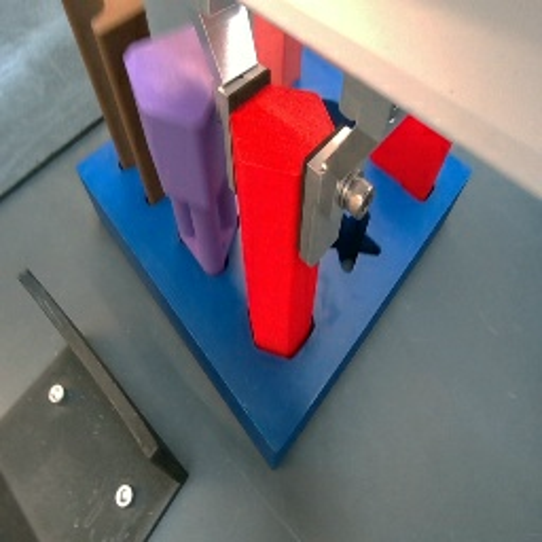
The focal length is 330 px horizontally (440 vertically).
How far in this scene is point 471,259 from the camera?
29.0 cm

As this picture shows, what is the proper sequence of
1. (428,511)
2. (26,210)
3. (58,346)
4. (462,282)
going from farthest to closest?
(26,210)
(462,282)
(58,346)
(428,511)

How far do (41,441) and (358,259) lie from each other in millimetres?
236

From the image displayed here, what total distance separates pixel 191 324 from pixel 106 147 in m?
0.14

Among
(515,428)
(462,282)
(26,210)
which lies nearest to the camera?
(515,428)

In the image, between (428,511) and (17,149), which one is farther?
(17,149)

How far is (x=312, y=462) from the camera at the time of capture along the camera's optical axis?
223 mm

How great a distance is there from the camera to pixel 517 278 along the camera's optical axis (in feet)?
0.93

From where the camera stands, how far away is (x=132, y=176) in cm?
25.8

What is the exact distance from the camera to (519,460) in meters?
0.22

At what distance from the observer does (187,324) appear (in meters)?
0.21

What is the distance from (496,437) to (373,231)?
138mm

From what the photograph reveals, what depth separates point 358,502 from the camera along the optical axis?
0.21m

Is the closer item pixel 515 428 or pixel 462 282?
pixel 515 428

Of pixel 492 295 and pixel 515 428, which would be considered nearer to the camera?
pixel 515 428

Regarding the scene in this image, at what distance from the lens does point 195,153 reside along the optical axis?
14.9 cm

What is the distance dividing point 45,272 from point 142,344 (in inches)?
4.20

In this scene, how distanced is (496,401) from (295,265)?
19.8 centimetres

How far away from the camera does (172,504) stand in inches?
8.37

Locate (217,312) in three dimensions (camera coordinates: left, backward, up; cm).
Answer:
(3.1, -21.3, -2.0)

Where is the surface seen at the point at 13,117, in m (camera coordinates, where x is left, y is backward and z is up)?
(0.243, -0.317, 0.111)

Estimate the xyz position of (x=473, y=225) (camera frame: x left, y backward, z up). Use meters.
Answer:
(-0.194, -0.305, 0.032)

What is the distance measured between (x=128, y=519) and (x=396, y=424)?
0.606 feet
